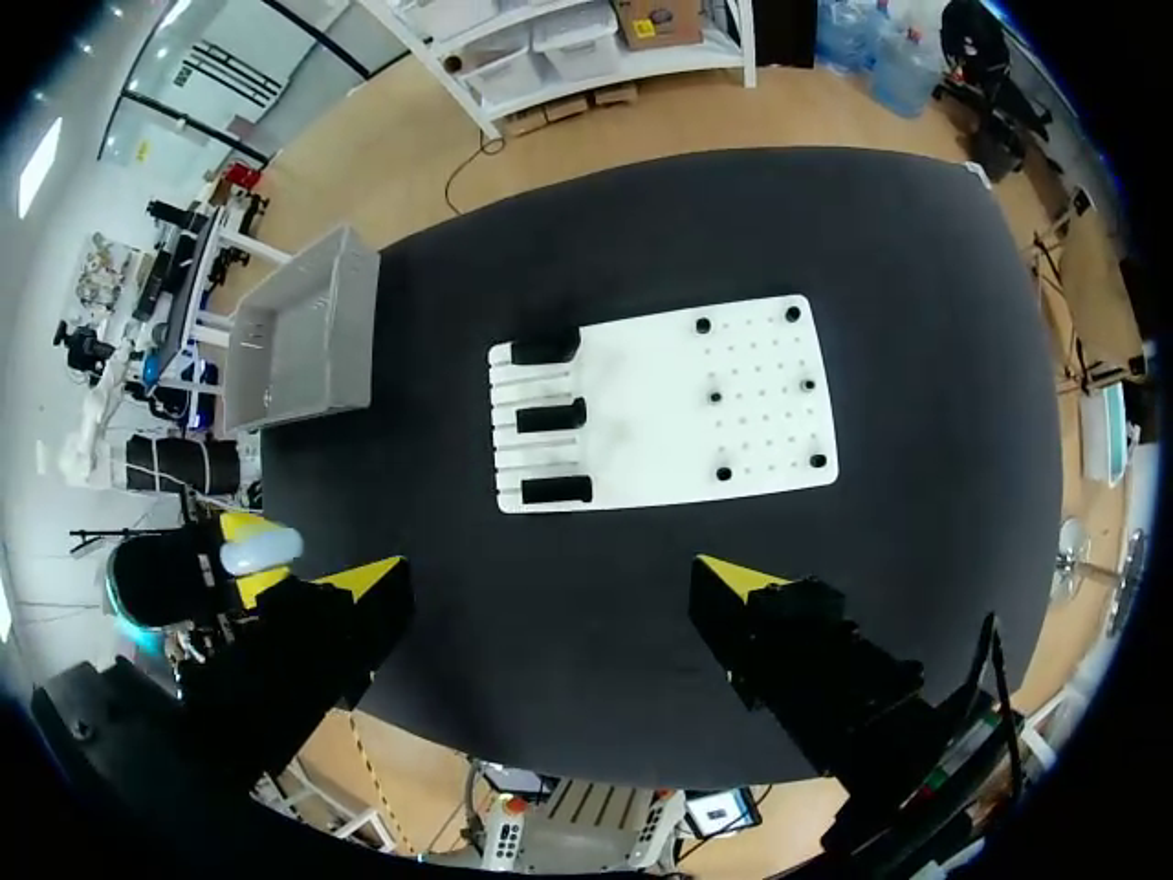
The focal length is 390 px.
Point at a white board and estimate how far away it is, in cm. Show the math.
Position in the image: (657, 440)
Opposite edges: (647, 315), (671, 502)
Apparent size = sqrt((671 - 647)^2 + (502 - 315)^2) = 189 px
True size ≈ 15.7 cm
Distance from the camera = focal length * true size / apparent size = 390 * 15.7 / 189 = 32.4 cm
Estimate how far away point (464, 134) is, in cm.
144.4
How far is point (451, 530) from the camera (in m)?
0.377
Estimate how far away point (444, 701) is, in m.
0.372
